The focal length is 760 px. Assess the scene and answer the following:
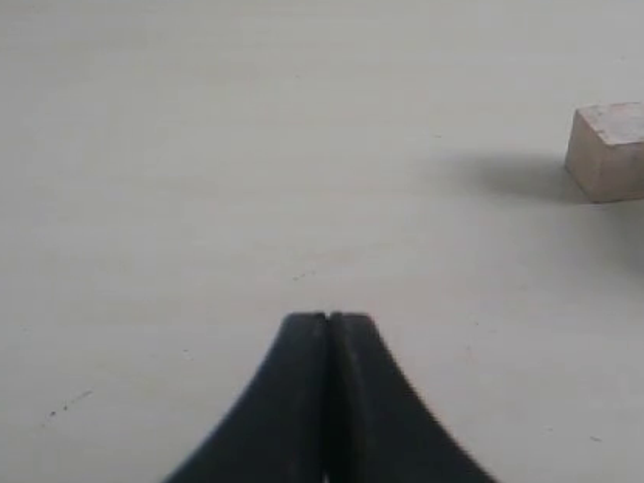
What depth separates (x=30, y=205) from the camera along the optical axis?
17.03 inches

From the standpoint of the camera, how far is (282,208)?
427 millimetres

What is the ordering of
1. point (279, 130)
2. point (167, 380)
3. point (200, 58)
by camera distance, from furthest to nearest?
point (200, 58) > point (279, 130) > point (167, 380)

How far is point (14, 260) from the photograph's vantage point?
39.8 cm

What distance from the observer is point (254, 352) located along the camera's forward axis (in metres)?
0.350

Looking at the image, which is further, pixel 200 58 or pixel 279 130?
pixel 200 58

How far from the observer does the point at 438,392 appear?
0.332 metres

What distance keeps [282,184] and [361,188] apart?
46 millimetres

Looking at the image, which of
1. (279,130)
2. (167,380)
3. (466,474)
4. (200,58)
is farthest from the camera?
(200,58)

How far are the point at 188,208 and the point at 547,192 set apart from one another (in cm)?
20.4

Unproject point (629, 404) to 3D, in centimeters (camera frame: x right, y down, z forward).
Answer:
(12.8, 6.7, 32.7)

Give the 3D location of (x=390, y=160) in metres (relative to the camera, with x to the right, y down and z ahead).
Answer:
(0.042, -0.049, 0.460)

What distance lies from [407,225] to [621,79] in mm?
229

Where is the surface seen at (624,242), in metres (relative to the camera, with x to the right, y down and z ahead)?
(0.159, 0.000, 0.403)

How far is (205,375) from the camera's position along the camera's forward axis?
13.40 inches

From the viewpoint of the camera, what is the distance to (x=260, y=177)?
450mm

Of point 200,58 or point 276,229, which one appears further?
point 200,58

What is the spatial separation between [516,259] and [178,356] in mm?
175

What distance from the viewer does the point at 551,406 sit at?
0.326m

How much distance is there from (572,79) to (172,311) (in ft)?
1.090

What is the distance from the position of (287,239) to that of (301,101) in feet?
0.471

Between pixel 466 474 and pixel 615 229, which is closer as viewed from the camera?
pixel 466 474

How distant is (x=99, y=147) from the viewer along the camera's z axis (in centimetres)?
47.4
